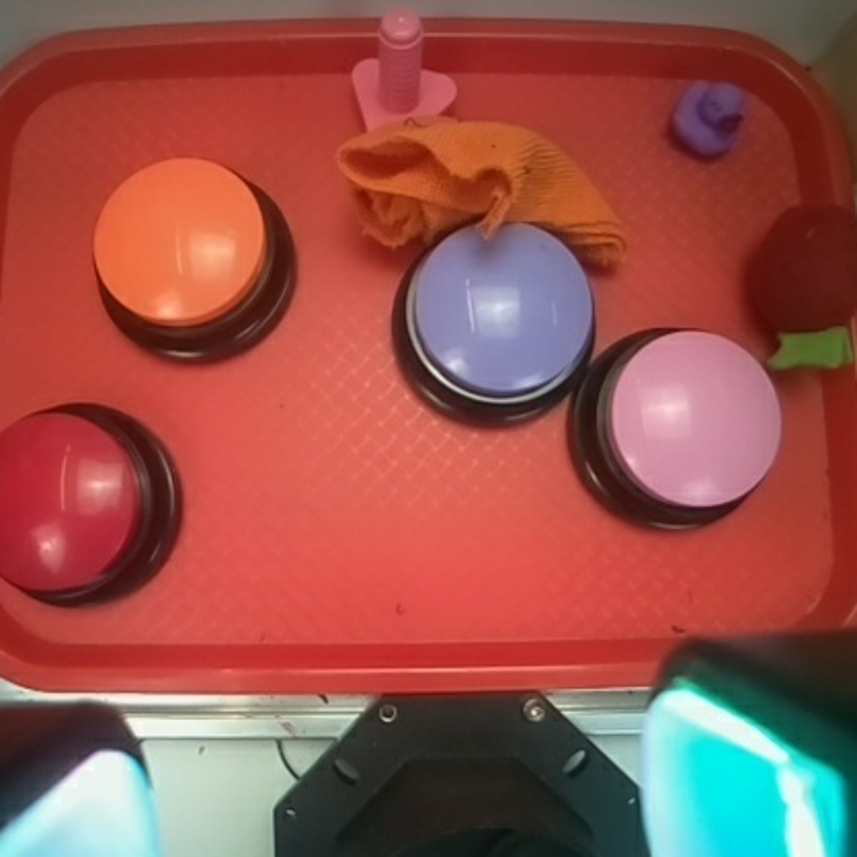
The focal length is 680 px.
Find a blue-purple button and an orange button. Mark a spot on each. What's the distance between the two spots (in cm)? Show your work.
Blue-purple button: at (501, 308), depth ≈ 26.7 cm
Orange button: at (187, 245), depth ≈ 27.1 cm
Gap in the image plane ≈ 12.9 cm
Depth gap = 27.1 - 26.7 = 0.4 cm
Distance = √(gap in the image plane² + depth gap²) = √(12.9² + 0.4²) = 12.9 cm
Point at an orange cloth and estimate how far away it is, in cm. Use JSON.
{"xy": [472, 173], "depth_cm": 23.8}
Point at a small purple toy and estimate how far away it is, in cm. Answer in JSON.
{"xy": [710, 119], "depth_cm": 29.4}
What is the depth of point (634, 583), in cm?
29.5
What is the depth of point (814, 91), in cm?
30.5
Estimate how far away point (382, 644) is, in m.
0.29
